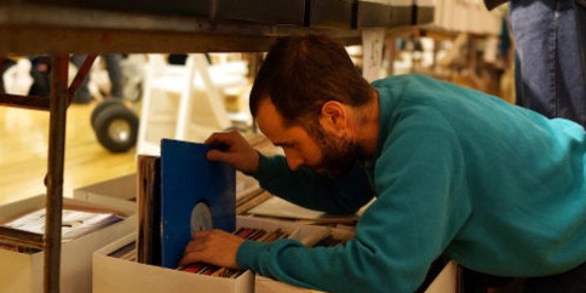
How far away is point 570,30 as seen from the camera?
5.02ft

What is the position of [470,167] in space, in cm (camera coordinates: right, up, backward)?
(25, -3, -101)

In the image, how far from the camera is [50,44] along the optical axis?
0.65 m

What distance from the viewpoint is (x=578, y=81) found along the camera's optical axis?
1.54 meters

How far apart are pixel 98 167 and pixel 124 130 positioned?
0.39 m

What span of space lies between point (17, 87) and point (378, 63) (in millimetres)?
3991

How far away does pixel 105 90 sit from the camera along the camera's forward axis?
556 centimetres

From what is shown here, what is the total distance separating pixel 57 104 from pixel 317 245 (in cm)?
54

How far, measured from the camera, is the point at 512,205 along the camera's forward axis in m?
1.04

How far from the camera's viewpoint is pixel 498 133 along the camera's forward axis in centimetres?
105

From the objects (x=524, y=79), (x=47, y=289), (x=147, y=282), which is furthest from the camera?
(x=524, y=79)

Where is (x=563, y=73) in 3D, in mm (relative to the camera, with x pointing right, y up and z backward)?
(582, 158, -1547)

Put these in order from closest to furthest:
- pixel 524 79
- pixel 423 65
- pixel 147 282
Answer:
pixel 147 282, pixel 524 79, pixel 423 65

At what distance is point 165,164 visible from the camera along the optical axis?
1033 mm

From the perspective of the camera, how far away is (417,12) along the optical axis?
2.06 meters

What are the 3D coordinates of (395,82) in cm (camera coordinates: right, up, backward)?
(16, 10, -112)

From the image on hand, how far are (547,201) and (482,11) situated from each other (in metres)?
5.00

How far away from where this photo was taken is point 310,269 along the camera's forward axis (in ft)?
3.15

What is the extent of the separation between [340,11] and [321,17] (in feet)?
0.42

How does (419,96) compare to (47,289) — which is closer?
(47,289)

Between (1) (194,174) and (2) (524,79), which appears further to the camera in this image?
(2) (524,79)

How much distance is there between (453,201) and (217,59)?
18.4ft

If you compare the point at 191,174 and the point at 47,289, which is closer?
the point at 47,289
